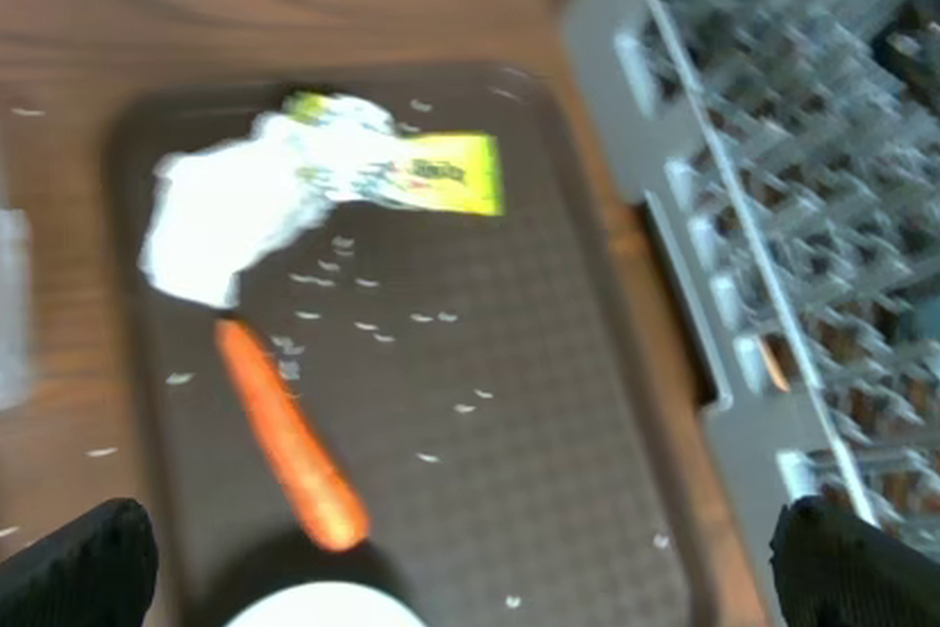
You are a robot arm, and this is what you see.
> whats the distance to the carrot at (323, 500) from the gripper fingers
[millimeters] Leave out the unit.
300
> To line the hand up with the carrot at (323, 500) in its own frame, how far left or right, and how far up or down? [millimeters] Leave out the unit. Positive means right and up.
[-74, -196]
